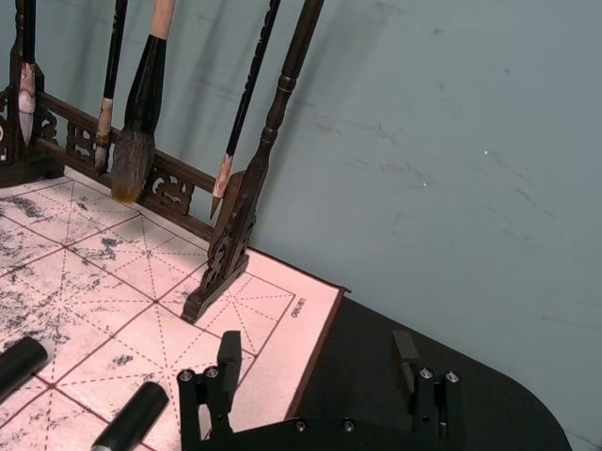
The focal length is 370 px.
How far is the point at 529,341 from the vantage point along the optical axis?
1.301 feet

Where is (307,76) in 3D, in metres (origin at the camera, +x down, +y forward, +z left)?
(-0.152, 0.372, -0.005)

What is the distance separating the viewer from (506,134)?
341 millimetres

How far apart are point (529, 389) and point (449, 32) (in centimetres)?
38.6

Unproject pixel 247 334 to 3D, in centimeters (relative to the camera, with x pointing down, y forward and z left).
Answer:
(9.3, 31.8, 4.7)

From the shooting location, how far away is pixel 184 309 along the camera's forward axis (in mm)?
308

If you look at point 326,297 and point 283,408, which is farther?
point 326,297

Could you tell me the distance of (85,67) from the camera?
442mm

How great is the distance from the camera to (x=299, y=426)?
0.342 ft

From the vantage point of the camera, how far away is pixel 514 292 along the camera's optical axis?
385 millimetres

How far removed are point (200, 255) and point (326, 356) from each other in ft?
0.56

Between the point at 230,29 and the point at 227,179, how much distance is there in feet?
0.60

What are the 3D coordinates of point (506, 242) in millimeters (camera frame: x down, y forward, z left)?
(16, 371, -207)

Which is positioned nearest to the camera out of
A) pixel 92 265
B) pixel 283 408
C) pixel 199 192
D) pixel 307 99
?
pixel 283 408

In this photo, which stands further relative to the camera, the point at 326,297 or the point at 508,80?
the point at 326,297

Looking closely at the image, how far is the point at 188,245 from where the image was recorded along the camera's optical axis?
0.40 meters

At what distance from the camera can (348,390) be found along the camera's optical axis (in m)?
0.30

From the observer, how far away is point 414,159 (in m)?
0.37

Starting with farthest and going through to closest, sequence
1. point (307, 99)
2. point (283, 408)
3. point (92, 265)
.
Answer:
point (307, 99)
point (92, 265)
point (283, 408)

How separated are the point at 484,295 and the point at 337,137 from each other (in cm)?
23.1

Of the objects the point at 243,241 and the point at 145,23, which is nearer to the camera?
the point at 243,241

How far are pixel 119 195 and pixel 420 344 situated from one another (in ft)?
1.08

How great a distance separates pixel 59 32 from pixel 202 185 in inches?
12.14
